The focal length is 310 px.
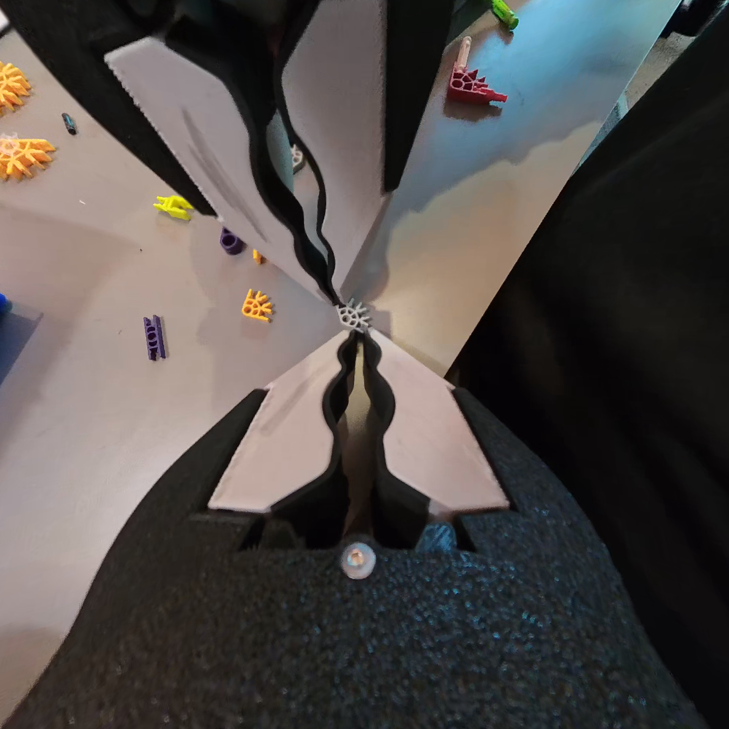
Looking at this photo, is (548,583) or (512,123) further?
(512,123)

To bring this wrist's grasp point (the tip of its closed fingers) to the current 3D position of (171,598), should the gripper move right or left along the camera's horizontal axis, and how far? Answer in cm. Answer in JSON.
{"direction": "left", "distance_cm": 3.0}

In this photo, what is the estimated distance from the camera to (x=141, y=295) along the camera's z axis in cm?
15.9

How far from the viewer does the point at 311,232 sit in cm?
16.7

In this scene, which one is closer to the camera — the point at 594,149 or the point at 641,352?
the point at 641,352

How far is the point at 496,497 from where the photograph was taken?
0.065m

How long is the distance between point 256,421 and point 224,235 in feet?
0.400

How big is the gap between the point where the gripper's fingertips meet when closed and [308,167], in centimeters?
11.0

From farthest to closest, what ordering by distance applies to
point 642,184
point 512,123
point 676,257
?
1. point 512,123
2. point 642,184
3. point 676,257

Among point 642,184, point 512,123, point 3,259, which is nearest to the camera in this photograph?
point 642,184

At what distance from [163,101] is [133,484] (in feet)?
0.469

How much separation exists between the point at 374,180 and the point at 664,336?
0.379 feet

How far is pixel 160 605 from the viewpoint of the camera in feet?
0.152

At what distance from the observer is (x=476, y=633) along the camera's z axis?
0.043 m

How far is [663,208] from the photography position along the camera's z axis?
12.2 cm

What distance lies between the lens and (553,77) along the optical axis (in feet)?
0.654

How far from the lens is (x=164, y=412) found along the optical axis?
0.473 ft

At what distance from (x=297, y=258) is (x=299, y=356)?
51 mm

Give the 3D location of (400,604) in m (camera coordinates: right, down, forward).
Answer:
(0.005, 0.036, 0.046)

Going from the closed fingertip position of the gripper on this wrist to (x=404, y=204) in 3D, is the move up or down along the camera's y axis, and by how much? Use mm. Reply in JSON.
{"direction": "up", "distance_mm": 76}

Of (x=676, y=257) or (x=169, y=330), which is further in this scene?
(x=169, y=330)

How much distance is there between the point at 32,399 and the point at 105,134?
0.160m

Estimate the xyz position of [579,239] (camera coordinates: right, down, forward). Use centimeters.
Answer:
(10.7, -6.2, 15.2)

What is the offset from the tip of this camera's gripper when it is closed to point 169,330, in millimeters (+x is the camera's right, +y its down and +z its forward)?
(-99, -1, 3)

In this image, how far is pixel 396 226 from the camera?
17.1cm

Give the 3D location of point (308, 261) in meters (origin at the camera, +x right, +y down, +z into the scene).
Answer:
(-0.022, -0.041, 0.120)

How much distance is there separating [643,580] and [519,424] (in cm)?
6.7
